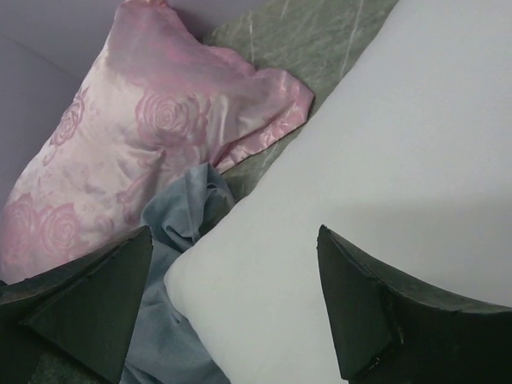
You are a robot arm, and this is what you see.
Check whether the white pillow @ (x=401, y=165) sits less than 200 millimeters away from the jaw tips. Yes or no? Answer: Yes.
